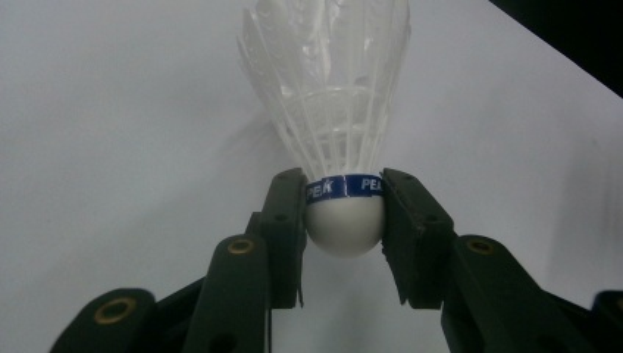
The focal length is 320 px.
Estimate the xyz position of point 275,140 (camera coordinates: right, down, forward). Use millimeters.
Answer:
(-17, -17, 152)

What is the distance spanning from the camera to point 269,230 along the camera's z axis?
0.074 meters

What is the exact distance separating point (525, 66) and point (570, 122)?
0.181ft

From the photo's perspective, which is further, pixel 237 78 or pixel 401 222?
pixel 237 78

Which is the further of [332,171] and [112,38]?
[112,38]

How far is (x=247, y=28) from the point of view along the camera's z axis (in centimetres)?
8.4

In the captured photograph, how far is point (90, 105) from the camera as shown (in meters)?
0.132

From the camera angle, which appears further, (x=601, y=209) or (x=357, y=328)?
(x=601, y=209)

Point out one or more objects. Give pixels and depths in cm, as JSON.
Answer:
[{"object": "shuttlecock", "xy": [334, 111], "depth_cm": 8.0}]

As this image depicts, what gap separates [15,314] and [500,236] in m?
0.204

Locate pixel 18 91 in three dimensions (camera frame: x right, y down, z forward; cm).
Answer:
(-11.6, -3.3, 12.5)

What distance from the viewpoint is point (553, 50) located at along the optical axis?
0.280m

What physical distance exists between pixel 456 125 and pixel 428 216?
145 millimetres

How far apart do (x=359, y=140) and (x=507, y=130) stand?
0.580 ft

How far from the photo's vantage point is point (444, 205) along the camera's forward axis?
0.546ft

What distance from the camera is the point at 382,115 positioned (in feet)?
0.275

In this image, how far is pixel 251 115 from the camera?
154mm

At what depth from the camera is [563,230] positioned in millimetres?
186
